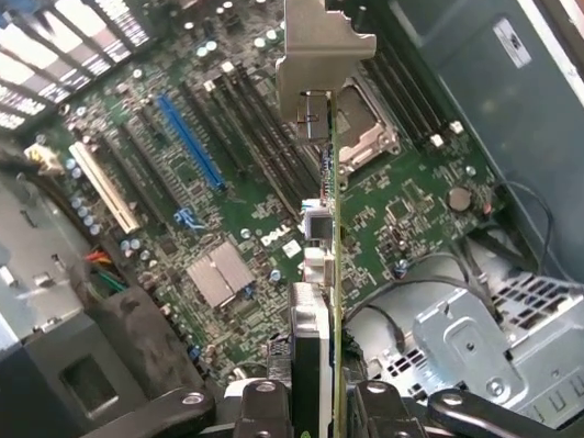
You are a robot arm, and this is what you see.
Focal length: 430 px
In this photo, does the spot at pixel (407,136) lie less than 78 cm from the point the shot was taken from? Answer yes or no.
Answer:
Yes
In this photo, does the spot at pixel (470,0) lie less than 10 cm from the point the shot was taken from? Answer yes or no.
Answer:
No
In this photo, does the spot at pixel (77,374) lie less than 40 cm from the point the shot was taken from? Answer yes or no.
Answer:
Yes
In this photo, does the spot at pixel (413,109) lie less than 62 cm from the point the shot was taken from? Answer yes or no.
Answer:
Yes
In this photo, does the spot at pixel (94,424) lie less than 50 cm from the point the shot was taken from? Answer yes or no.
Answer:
Yes
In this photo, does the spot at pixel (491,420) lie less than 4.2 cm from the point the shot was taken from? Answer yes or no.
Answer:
No
